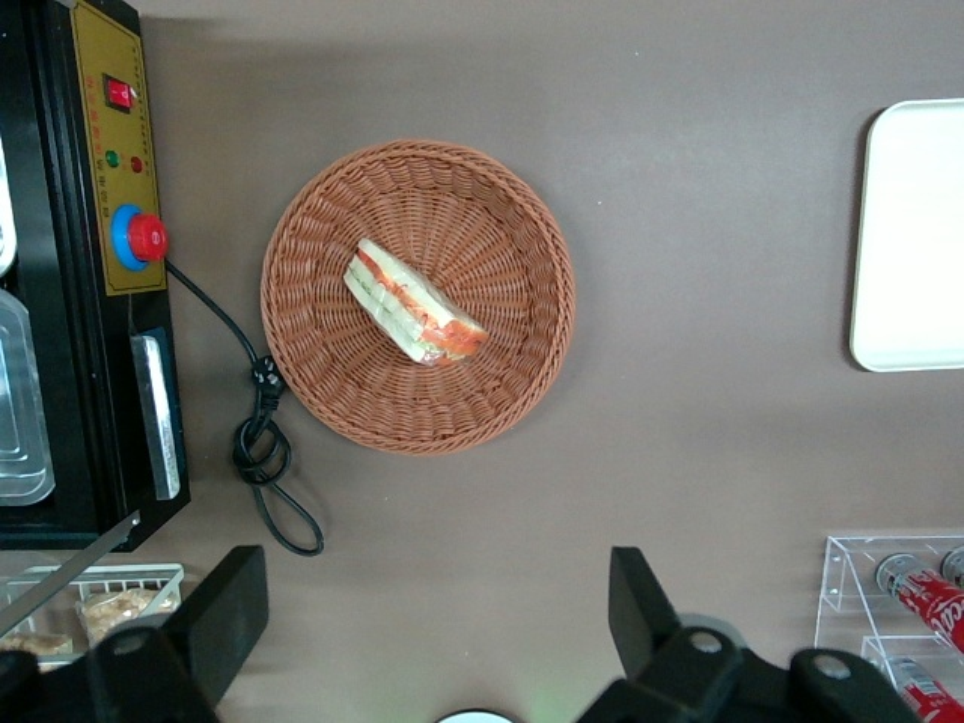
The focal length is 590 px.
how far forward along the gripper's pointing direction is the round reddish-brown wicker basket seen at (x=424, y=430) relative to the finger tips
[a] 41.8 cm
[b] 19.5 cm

[a]

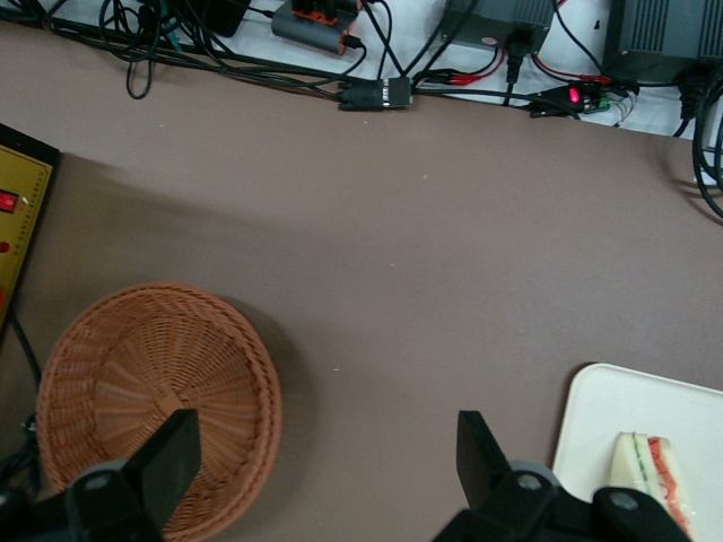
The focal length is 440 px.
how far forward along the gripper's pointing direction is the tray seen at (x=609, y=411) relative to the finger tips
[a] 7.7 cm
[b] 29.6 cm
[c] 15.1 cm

[b]

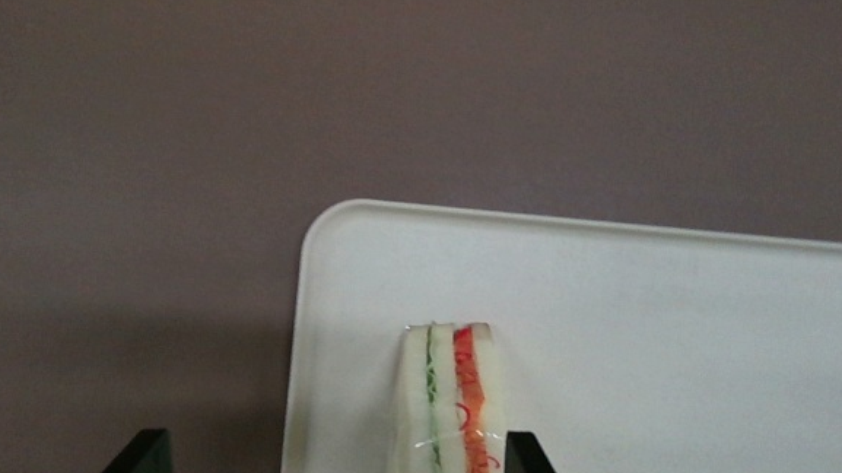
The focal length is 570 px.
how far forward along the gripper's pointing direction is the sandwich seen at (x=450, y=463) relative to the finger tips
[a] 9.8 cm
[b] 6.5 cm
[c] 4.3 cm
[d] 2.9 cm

[a]

